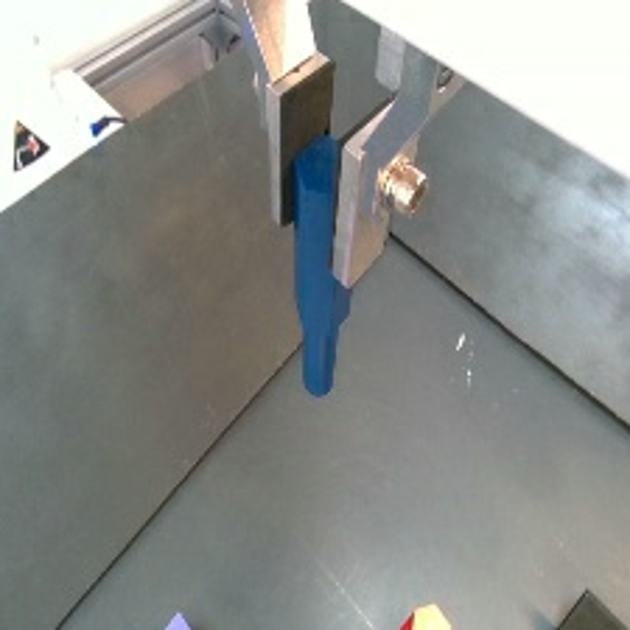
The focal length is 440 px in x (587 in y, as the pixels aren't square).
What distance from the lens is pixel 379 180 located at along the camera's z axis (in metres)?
0.123

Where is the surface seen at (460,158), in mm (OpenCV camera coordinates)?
(153, -123, 465)

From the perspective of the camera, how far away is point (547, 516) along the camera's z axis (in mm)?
377

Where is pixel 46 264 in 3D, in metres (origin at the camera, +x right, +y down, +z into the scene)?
(-0.194, -0.027, 0.307)

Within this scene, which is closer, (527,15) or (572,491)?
(527,15)

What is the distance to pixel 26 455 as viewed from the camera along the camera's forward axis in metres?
0.301

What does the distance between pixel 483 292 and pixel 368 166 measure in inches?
15.10

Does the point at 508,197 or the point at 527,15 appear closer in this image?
the point at 527,15

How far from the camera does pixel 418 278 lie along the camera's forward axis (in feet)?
1.618

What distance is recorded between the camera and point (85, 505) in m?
0.325

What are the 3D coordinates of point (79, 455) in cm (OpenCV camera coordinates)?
(-17.8, 7.9, 32.2)

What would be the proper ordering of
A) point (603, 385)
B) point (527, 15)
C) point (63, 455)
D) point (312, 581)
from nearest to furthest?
point (527, 15) < point (63, 455) < point (312, 581) < point (603, 385)

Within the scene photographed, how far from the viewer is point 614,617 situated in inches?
12.20

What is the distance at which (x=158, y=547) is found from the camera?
35.1cm

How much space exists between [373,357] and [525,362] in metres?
0.152

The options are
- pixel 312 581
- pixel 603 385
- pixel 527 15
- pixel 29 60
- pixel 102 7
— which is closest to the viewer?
pixel 527 15

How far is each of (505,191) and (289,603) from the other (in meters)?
0.353

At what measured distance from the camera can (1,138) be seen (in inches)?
14.84

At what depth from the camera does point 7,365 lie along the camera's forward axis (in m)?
0.294

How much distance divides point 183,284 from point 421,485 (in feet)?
0.797

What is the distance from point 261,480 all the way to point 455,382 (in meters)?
0.199

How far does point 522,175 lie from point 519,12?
1.377 ft

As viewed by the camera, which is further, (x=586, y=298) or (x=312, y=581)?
(x=586, y=298)
